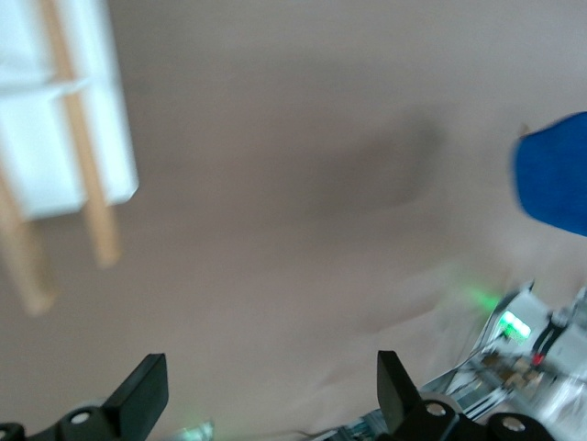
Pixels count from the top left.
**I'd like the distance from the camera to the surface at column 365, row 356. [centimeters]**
I'd say 74.6 cm.

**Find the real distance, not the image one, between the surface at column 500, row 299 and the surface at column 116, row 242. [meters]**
Around 1.041 m.

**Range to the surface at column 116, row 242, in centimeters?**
25.4 cm or so.

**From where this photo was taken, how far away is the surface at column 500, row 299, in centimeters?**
99.5 cm or so.

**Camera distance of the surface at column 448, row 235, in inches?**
That's 26.8 in.

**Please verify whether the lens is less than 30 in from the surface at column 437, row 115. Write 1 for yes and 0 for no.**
1

